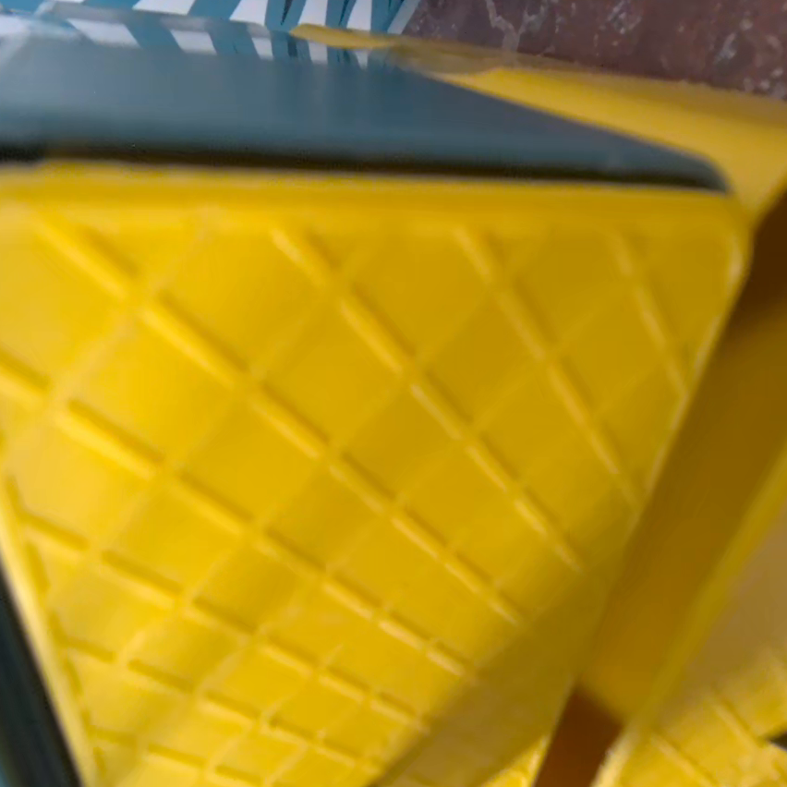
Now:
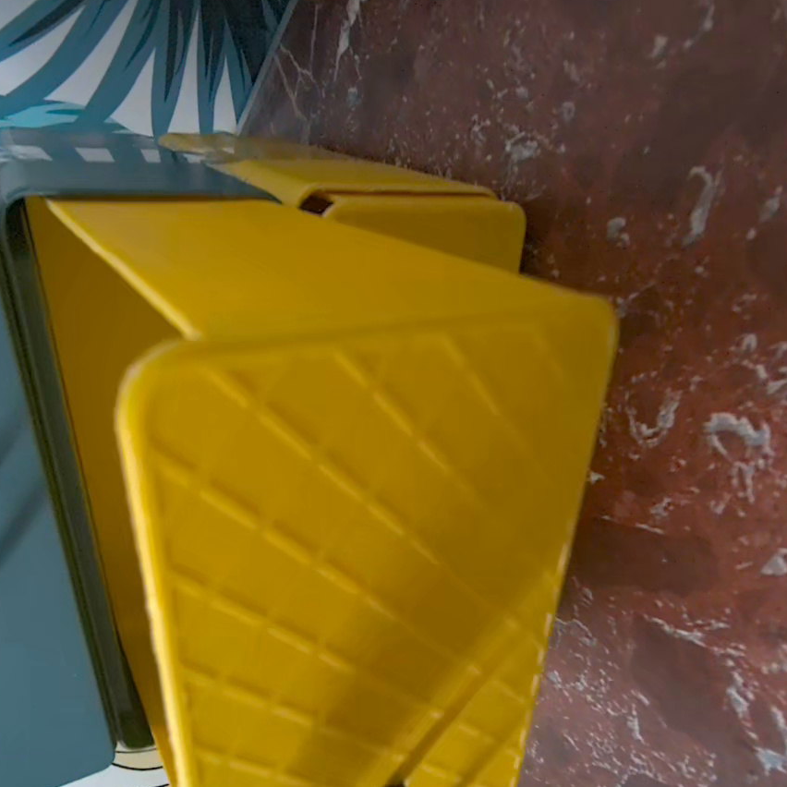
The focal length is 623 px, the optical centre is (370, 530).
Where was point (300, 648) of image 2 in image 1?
moved
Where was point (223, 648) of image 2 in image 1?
moved
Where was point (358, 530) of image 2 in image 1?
moved
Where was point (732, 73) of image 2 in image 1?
out of view
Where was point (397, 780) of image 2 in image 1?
moved
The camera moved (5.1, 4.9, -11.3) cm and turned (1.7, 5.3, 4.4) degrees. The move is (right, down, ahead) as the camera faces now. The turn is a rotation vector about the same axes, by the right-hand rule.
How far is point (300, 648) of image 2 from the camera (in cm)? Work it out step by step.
Same point in image 1: it moved, so can't triangulate
Depth by eye ≈ 8.6 cm
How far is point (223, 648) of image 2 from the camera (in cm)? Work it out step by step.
Same point in image 1: it moved, so can't triangulate
Depth by eye ≈ 7.9 cm
